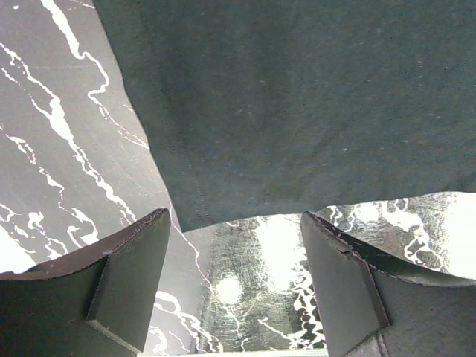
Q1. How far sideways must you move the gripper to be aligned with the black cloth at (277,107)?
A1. 2.3 cm right

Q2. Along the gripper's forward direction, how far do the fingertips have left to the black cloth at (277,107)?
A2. 5.8 cm

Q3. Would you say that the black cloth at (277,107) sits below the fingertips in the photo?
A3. no

